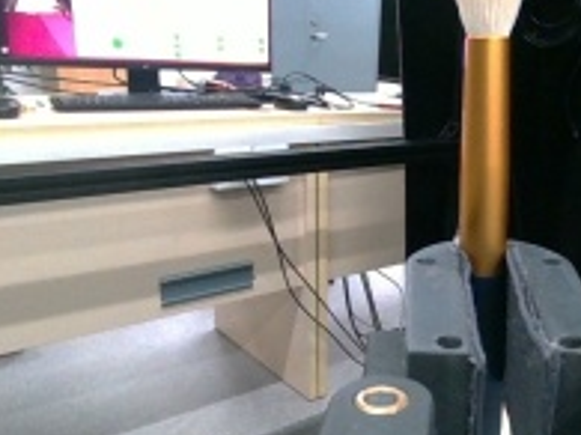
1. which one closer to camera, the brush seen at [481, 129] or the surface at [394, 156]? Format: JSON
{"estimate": "brush seen at [481, 129]"}
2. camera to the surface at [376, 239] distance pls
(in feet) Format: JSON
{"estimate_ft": 5.4}
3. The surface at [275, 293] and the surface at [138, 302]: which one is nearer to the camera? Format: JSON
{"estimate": "surface at [138, 302]"}
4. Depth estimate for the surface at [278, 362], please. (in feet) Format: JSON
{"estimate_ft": 5.8}
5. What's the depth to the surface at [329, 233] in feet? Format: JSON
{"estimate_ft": 5.1}
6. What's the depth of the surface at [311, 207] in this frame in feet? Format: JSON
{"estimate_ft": 4.9}
